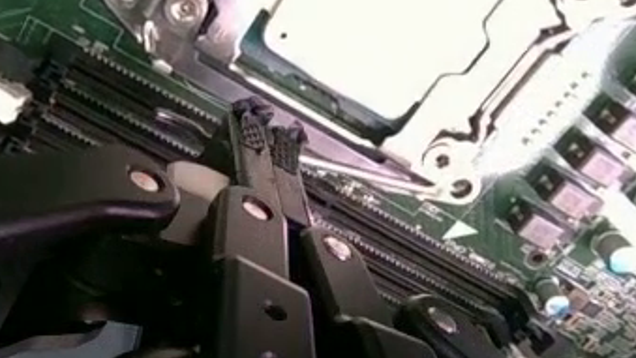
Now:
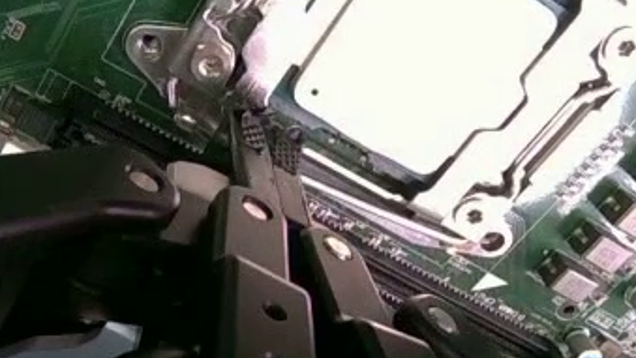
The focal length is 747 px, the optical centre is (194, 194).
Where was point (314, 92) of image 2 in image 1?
[283, 36]
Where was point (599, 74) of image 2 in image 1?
[559, 19]
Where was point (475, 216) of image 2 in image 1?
[443, 161]
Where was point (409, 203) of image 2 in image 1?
[379, 149]
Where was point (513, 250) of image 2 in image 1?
[481, 197]
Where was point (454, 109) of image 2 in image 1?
[419, 53]
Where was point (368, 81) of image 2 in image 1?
[335, 25]
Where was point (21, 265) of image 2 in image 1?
on the gripper
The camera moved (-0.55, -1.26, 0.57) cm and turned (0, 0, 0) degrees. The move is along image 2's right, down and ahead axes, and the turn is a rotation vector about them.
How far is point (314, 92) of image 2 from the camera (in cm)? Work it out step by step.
Match in image 1: (283, 36)
Lens distortion: small
Without the rotation = (283, 36) rotated by (0, 0, 0) degrees = (283, 36)
Parallax in y = 36 - 92 = -56 px
Pixels from centre = 36 - 194 = -158 px
Depth = (focal length * move down - pixels from centre * move ahead) / parallax = (747 * (-1.26) - (-158) * 0.57) / (-56) = (-941.22 - (-90.06)) / (-56) = -851.16 / (-56) = 15.2 cm
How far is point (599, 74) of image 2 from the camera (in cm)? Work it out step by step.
Match in image 1: (559, 19)
Lens distortion: small
Without the rotation = (559, 19) rotated by (0, 0, 0) degrees = (559, 19)
Parallax in y = 19 - 74 = -55 px
Pixels from centre = 19 - 194 = -175 px
Depth = (focal length * move down - pixels from centre * move ahead) / parallax = (747 * (-1.26) - (-175) * 0.57) / (-55) = (-941.22 - (-99.75)) / (-55) = -841.47 / (-55) = 15.3 cm
